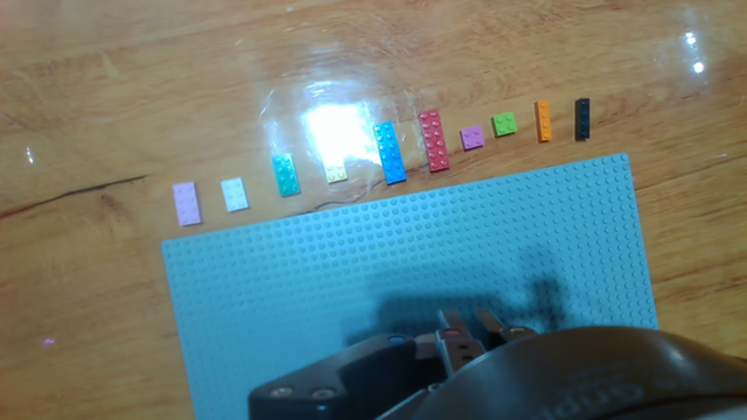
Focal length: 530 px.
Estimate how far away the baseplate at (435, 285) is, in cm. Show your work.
Real span ≈ 38.4 cm
Edge pixels: (179, 335), (642, 246)
Span in pixels = √((642 - 179)² + (335 - 246)²) = 471 px
Depth = focal length · real span / span in pixels = 530 · 38.4 / 471 = 43.2 cm
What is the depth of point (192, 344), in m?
0.423
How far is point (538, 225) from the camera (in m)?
0.433
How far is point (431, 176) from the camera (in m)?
0.431
